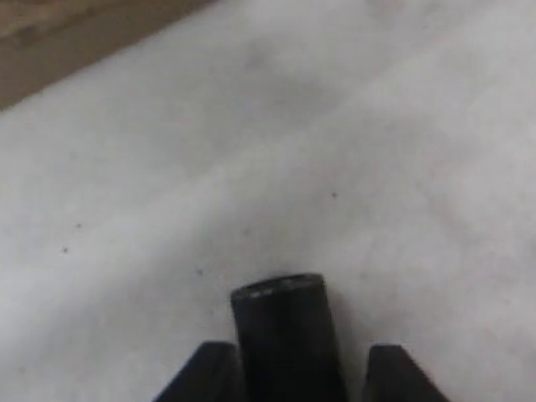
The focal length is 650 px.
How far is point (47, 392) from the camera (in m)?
0.118
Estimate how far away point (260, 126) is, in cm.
12.2
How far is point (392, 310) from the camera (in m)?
0.125
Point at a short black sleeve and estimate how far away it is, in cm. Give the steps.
Location: (296, 375)
Edges: (244, 387), (341, 369)
Span in the image = √((341 - 244)² + (387 - 369)²) = 99 px
Actual span ≈ 1.7 cm
Depth = focal length · actual span / span in the image = 650 · 1.7 / 99 = 11.2 cm
